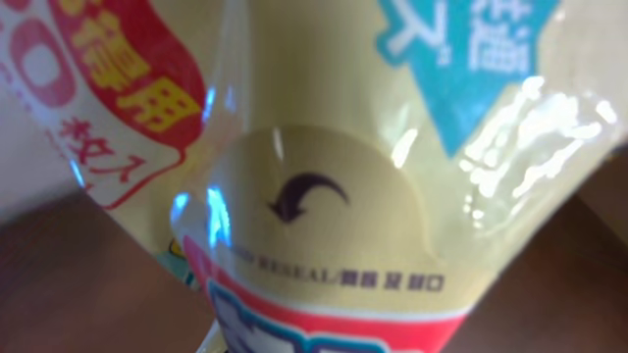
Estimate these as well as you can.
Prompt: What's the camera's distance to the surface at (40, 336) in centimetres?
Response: 29.4 cm or so.

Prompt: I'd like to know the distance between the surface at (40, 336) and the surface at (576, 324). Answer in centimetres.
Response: Looks like 56.4 cm.

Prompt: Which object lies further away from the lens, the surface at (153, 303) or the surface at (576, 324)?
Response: The surface at (576, 324) is the more distant one.

